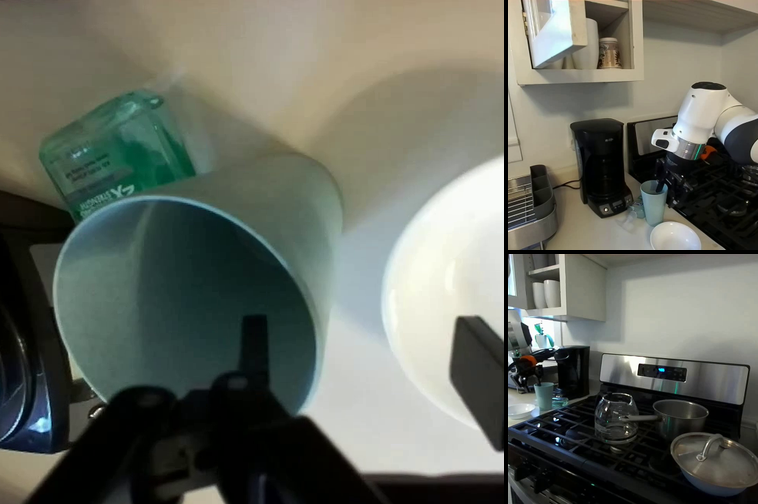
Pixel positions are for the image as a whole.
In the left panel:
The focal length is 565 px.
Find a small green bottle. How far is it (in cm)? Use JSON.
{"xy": [116, 151], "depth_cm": 25.4}
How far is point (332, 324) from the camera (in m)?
0.302
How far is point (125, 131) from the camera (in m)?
0.252
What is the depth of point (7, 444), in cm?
35.8
